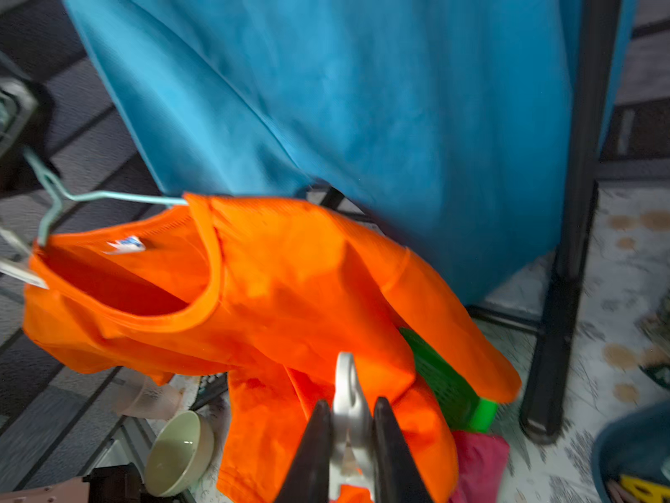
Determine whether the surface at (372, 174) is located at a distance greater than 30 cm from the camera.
No.

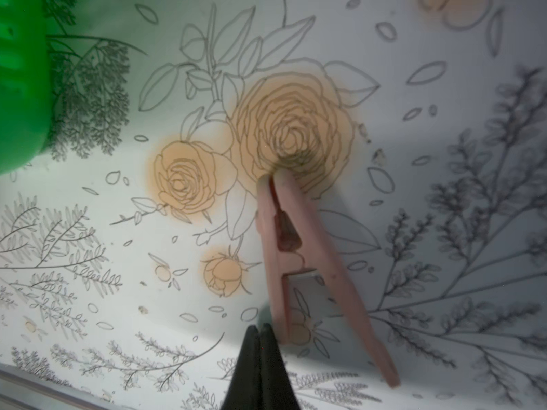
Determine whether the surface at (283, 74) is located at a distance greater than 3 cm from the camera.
Yes.

